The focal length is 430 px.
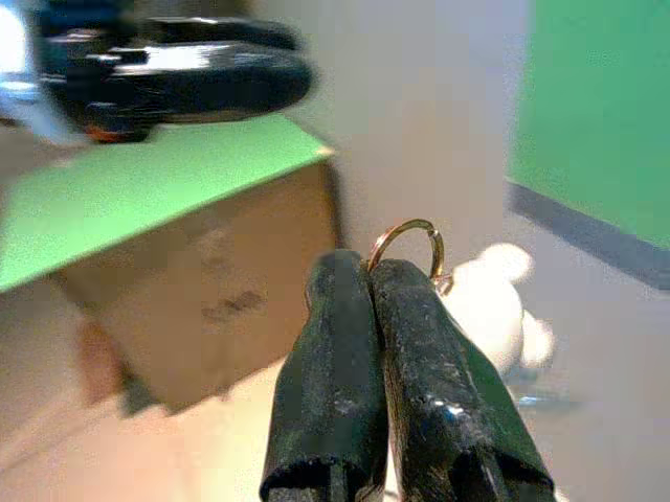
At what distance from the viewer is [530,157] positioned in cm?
39.5

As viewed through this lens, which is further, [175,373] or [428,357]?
[175,373]

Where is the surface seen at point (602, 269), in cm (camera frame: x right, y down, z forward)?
(25.3, 2.5, 39.6)

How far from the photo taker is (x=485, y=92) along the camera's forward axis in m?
0.422

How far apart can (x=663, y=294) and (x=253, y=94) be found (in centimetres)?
37.8

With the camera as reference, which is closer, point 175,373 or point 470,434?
point 470,434

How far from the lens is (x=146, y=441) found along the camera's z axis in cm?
91.7

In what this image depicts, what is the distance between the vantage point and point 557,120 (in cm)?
35.1

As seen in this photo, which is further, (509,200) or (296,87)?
(509,200)

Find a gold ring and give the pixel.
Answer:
(405, 242)

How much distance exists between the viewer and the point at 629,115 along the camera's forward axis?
29.9cm

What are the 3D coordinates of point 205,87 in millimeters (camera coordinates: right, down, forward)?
(-50, -59, 159)

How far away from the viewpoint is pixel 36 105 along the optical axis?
0.547 ft

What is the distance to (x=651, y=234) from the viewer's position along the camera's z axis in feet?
1.061

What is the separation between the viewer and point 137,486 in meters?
0.843

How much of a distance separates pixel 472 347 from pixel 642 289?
39.3 cm

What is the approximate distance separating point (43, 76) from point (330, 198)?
2.307 ft

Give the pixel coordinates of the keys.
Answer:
(491, 315)

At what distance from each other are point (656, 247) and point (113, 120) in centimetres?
39.3
